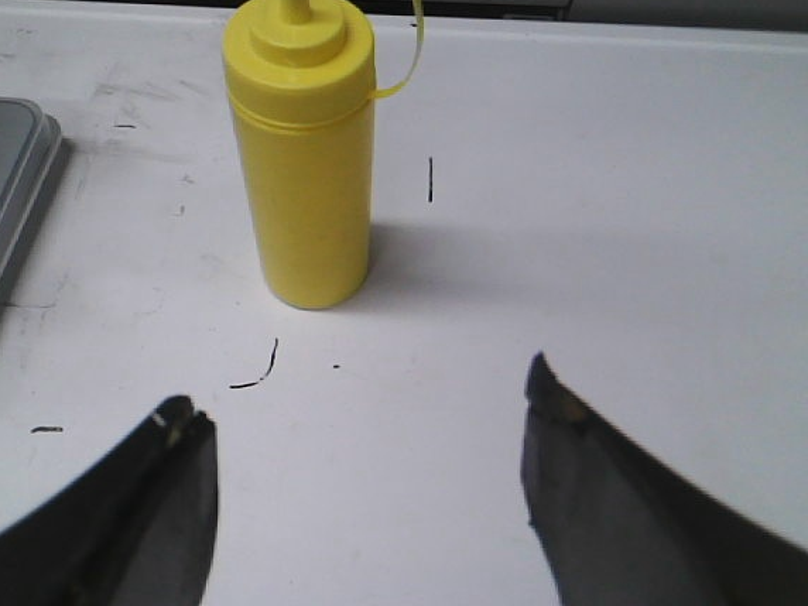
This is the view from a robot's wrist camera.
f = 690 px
L/R offset from the fingertips to the bottle located at (297, 41)	left by 0.024 m
Cam-frame TCP up/down to face the bottle located at (297, 41)	up
fingers to the bottle located at (297, 41) forward along the gripper's axis	0.170 m
